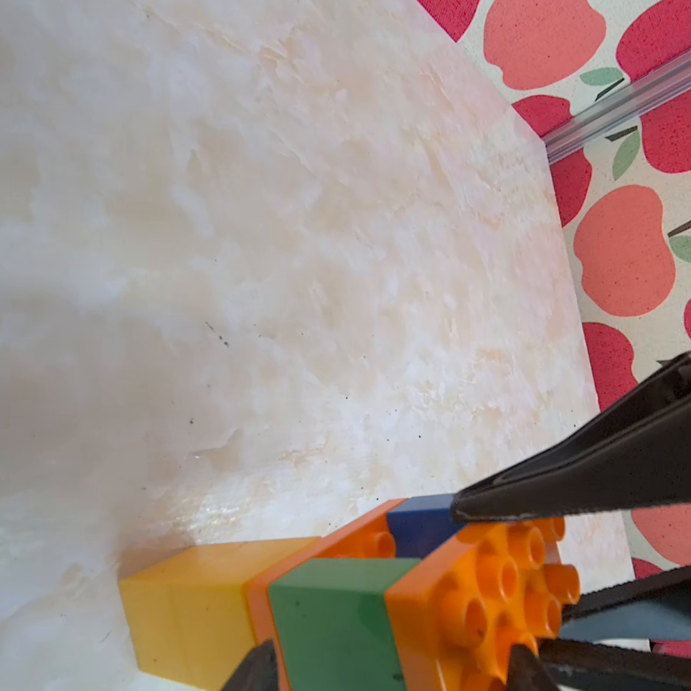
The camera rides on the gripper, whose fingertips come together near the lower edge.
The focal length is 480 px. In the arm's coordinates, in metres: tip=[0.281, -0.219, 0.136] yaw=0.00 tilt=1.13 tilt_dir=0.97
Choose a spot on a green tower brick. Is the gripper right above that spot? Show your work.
Green tower brick: at (345, 656)
Where the gripper would land: (316, 655)
Offset right in the image: about 0.004 m
Offset up in the image: about 0.000 m
Image right, in the arm's axes = (cos(yaw), sin(yaw)) = (cos(0.00), sin(0.00)) = (1.000, 0.000)
Image up, in the arm's axes = (-sin(yaw), cos(yaw)) = (0.000, 1.000)
Move = offset right * image right + offset up * image up = 0.004 * (1.000, 0.000) + 0.000 * (0.000, 1.000) = (0.004, 0.000) m
New position = tip + move = (0.281, -0.219) + (0.004, 0.000) = (0.285, -0.219) m
Length of the move = sqrt(0.004^2 + 0.000^2) = 0.004 m
Lined up (within 0.02 m)? 0.004 < 0.02, so yes
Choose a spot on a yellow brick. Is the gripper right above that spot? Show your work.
Yellow brick: at (188, 618)
Where the gripper would land: (316, 655)
Offset right in the image: about 0.001 m
Offset up in the image: about 0.006 m
Image right, in the arm's axes = (cos(yaw), sin(yaw)) = (cos(0.00), sin(0.00)) = (1.000, 0.000)
Image up, in the arm's axes = (-sin(yaw), cos(yaw)) = (0.000, 1.000)
Move = offset right * image right + offset up * image up = 0.001 * (1.000, 0.000) + 0.006 * (0.000, 1.000) = (0.001, 0.006) m
New position = tip + move = (0.281, -0.219) + (0.001, 0.006) = (0.282, -0.213) m
Length of the move = sqrt(0.001^2 + 0.006^2) = 0.006 m
Lined up (within 0.02 m)? 0.006 < 0.02, so yes
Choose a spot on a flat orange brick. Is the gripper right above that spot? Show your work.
Flat orange brick: at (360, 541)
Where the gripper would land: (316, 655)
Offset right in the image: about 0.028 m
Offset up in the image: about 0.026 m
Image right, in the arm's axes = (cos(yaw), sin(yaw)) = (cos(0.00), sin(0.00)) = (1.000, 0.000)
Image up, in the arm's axes = (-sin(yaw), cos(yaw)) = (0.000, 1.000)
Move = offset right * image right + offset up * image up = 0.028 * (1.000, 0.000) + 0.026 * (0.000, 1.000) = (0.028, 0.026) m
New position = tip + move = (0.281, -0.219) + (0.028, 0.026) = (0.309, -0.193) m
Length of the move = sqrt(0.028^2 + 0.026^2) = 0.038 m
Lined up (within 0.02 m)? 0.038 >= 0.02, so no
